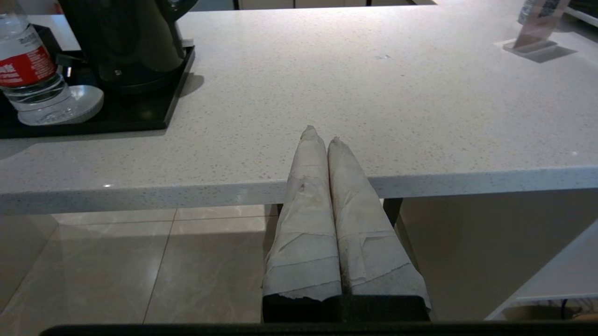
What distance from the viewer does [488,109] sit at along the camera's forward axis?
418mm

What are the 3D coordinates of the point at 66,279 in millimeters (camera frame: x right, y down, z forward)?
(-879, 414, 1102)

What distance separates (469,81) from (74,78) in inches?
24.31

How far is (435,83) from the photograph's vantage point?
1.530 feet

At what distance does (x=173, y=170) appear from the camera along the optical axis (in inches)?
13.24

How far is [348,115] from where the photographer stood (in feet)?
1.337

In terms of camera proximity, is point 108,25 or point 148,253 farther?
point 148,253

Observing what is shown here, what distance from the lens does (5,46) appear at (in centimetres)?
32.5

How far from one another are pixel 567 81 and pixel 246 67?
51.7 centimetres

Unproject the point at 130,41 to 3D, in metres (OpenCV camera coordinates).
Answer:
(-0.233, -0.173, 0.403)

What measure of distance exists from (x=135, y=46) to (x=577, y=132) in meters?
0.603

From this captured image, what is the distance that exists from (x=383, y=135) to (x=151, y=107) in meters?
0.322

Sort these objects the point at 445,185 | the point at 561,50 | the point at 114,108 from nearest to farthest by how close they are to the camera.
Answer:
the point at 445,185
the point at 114,108
the point at 561,50

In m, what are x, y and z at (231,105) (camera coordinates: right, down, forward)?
(-0.099, -0.089, 0.422)

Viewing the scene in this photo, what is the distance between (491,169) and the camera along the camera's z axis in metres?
0.341

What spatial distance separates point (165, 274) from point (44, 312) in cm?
40.7

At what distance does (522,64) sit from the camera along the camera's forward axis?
0.508 metres

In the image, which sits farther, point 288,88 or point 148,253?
point 148,253

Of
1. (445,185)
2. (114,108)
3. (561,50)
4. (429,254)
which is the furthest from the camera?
(429,254)

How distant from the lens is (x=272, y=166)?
0.343 metres

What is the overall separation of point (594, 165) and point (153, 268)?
4.136ft

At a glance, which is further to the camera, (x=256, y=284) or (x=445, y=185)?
(x=256, y=284)

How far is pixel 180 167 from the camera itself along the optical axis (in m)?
0.340
